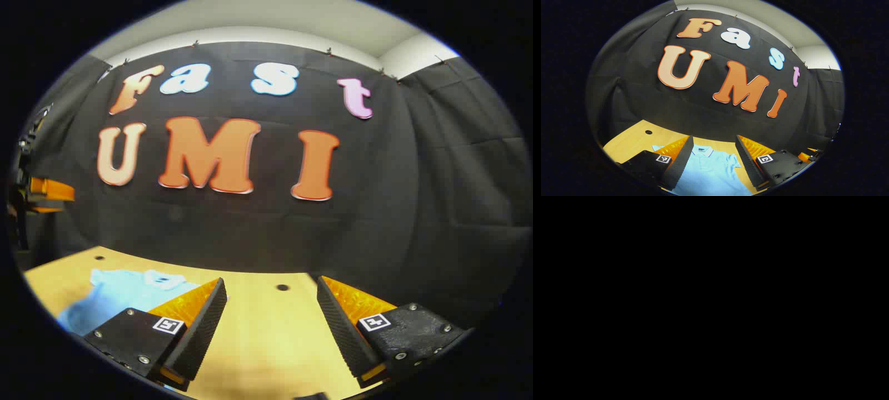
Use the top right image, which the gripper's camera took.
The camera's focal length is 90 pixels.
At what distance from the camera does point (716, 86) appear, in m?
Approximately 0.57 m.
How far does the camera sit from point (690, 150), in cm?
I'd say 12 cm.
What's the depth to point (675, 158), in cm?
It's about 7 cm away.
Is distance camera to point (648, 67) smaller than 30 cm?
no
